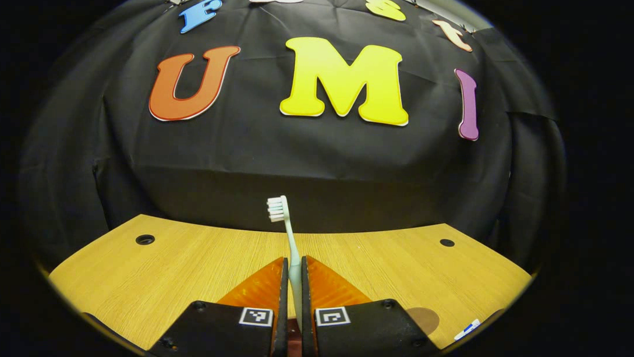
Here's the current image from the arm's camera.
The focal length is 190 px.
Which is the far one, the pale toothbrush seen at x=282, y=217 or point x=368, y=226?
point x=368, y=226
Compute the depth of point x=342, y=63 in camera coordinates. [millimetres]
408 mm
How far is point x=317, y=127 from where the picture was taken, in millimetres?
411 mm
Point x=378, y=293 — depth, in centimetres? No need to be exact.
24 cm
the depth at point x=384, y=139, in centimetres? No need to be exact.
44 cm
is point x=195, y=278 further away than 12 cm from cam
yes
